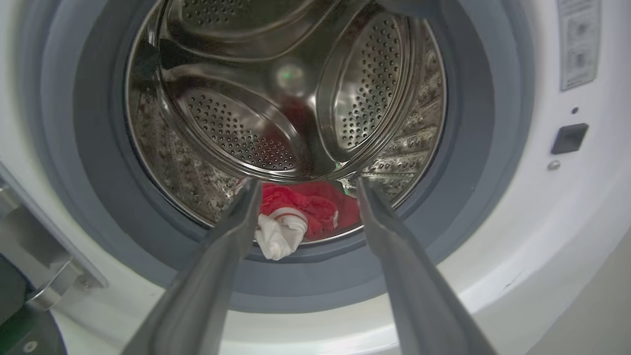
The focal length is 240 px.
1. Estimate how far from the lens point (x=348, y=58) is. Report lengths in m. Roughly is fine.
0.49 m
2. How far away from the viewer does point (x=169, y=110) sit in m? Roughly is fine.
0.50 m
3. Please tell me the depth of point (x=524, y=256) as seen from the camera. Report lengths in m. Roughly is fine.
0.23 m
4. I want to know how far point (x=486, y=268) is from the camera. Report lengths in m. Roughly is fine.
0.25 m
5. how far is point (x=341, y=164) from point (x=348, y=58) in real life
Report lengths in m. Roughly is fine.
0.25 m
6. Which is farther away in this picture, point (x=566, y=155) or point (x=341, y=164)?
point (x=341, y=164)
